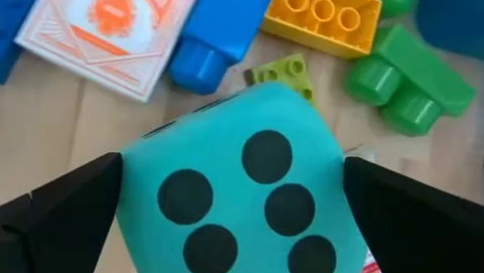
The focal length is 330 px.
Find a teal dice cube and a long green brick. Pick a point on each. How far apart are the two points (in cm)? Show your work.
Teal dice cube: at (236, 221), depth ≈ 10.4 cm
Long green brick: at (401, 80), depth ≈ 18.1 cm
Gap across the image ≈ 11.3 cm
Depth gap = 18.1 - 10.4 = 7.7 cm
Distance = √(gap across the image² + depth gap²) = √(11.3² + 7.7²) = 13.7 cm
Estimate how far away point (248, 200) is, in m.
0.104
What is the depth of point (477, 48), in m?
0.199
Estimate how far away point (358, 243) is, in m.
0.109
